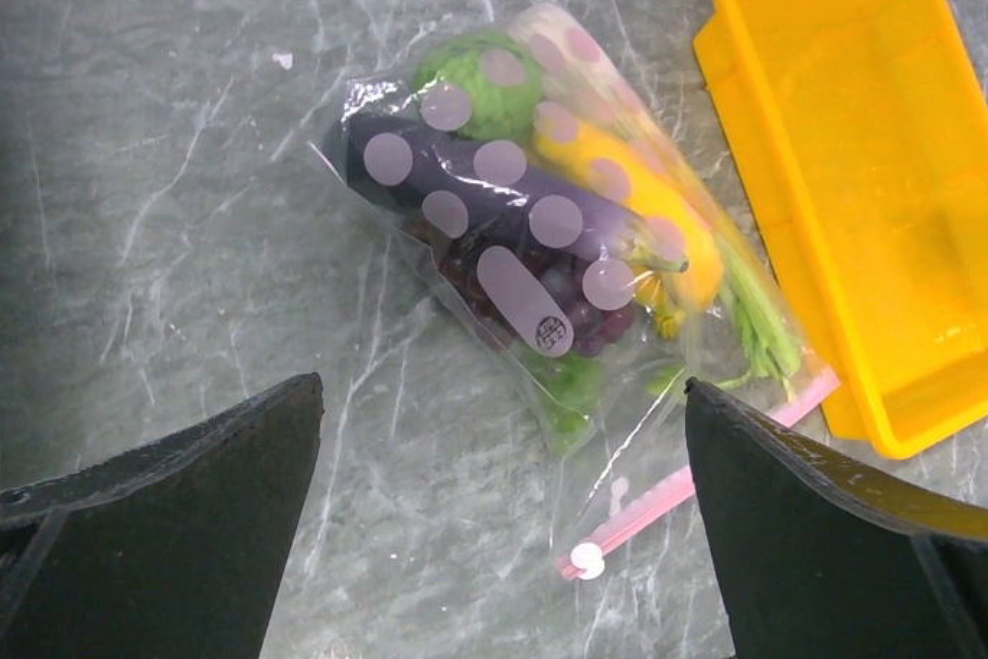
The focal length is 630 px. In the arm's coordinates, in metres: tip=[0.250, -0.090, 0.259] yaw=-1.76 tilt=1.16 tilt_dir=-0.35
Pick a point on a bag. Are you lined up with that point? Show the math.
Bag: at (569, 240)
Spot straight below the gripper: (372, 437)
Gap right in the image ≈ 0.073 m
Gap up in the image ≈ 0.092 m
Image right, in the arm's axes = (cos(yaw), sin(yaw)) = (cos(-1.76), sin(-1.76)) = (-0.188, -0.982)
Image up, in the arm's axes = (-sin(yaw), cos(yaw)) = (0.982, -0.188)
Move = gap right × image right + gap up × image up = 0.073 × (-0.188, -0.982) + 0.092 × (0.982, -0.188) = (0.077, -0.089) m
New position = tip + move = (0.250, -0.090) + (0.077, -0.089) = (0.327, -0.179) m
Length of the move = √(0.077² + (-0.089)²) = 0.118 m
Lined up (within 0.02 m)? 0.118 ≥ 0.02, so no
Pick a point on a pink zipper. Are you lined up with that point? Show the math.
Pink zipper: at (671, 492)
Spot straight below the gripper: (372, 437)
Gap right in the image ≈ 0.151 m
Gap up in the image ≈ -0.028 m
Image right, in the arm's axes = (cos(yaw), sin(yaw)) = (cos(-1.76), sin(-1.76)) = (-0.188, -0.982)
Image up, in the arm's axes = (-sin(yaw), cos(yaw)) = (0.982, -0.188)
Move = gap right × image right + gap up × image up = 0.151 × (-0.188, -0.982) + (-0.028) × (0.982, -0.188) = (-0.056, -0.143) m
New position = tip + move = (0.250, -0.090) + (-0.056, -0.143) = (0.194, -0.233) m
Length of the move = √((-0.056)² + (-0.143)²) = 0.154 m
Lined up (within 0.02 m)? 0.154 ≥ 0.02, so no
